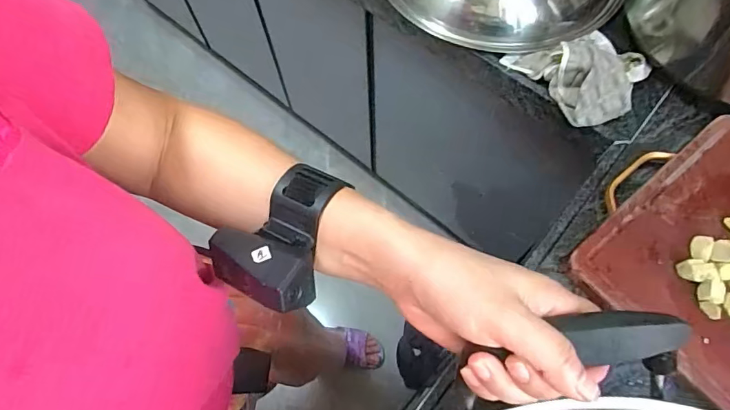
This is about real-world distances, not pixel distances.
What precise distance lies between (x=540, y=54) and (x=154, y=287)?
546 millimetres

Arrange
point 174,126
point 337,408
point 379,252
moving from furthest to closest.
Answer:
point 337,408 → point 174,126 → point 379,252

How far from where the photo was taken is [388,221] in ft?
0.86

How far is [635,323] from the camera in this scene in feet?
0.76

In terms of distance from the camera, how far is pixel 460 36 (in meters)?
0.62

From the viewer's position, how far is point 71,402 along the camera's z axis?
0.18 metres

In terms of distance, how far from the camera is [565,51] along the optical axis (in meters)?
0.55

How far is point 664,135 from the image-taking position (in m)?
0.57

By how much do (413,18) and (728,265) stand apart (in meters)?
0.46

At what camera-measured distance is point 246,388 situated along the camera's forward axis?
36.5cm

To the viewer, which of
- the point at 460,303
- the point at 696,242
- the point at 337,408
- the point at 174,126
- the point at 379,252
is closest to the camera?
the point at 460,303

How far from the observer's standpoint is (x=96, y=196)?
0.680ft

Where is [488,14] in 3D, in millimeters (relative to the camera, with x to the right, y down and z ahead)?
(170, -263, 640)

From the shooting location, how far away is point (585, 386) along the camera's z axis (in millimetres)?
219

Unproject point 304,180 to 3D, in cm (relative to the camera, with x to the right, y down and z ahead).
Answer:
(-3.7, -1.5, 28.3)

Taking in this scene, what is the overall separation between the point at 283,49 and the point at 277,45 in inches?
0.59

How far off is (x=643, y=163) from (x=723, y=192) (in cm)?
8.4

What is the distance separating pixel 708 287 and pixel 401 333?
82.0 centimetres

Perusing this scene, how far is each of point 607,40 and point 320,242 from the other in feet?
1.71

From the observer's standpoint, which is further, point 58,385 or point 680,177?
point 680,177

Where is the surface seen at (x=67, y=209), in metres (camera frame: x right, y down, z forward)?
(-0.122, 0.002, 0.192)

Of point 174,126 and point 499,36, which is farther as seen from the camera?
point 499,36
